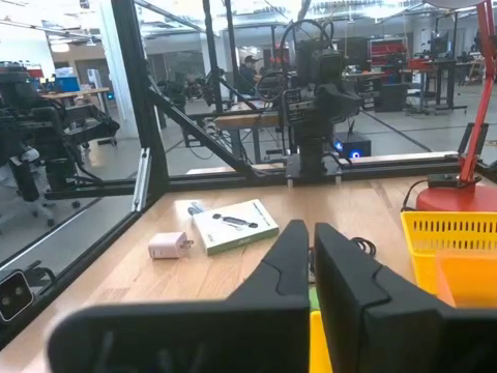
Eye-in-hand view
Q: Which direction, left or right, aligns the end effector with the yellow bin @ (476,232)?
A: Right for the yellow bin @ (476,232).
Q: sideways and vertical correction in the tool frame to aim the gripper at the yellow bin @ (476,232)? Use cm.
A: Shift 23.4 cm right and 15.1 cm down.
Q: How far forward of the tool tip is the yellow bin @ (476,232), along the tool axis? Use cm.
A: The yellow bin @ (476,232): 28.7 cm.
